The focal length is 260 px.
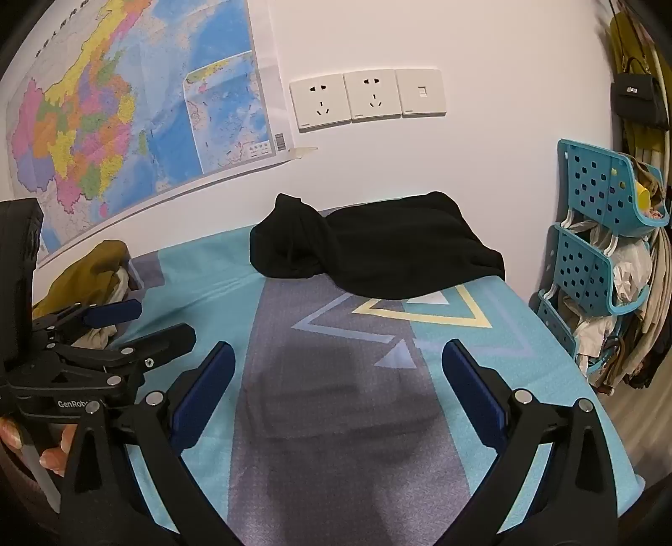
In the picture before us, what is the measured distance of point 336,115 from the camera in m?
0.358

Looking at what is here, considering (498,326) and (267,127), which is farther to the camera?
(267,127)

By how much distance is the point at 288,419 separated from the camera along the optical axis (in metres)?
0.181

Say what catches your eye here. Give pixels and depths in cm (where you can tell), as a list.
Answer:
- white wall (483,42)
- teal perforated rack (588,235)
- teal-and-grey patterned bed cover (336,399): 19.4 cm
- colourful wall map (126,109)

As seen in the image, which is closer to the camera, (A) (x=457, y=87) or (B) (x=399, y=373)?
(B) (x=399, y=373)

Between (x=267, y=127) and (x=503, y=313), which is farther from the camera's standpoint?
(x=267, y=127)

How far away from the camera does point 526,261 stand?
572mm

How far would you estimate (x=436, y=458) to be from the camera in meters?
0.137

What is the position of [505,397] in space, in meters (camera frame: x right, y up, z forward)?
(0.057, -0.043, 0.069)

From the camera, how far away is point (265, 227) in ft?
1.245

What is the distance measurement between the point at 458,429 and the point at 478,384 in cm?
10.9

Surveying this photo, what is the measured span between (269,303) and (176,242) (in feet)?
0.875

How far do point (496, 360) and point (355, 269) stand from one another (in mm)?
197

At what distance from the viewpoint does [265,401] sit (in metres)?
0.196

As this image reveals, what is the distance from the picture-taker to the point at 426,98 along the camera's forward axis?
0.352 metres

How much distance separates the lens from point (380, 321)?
262 millimetres

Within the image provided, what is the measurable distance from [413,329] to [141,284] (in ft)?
1.732

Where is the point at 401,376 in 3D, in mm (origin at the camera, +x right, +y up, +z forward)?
(51, -87, 203)
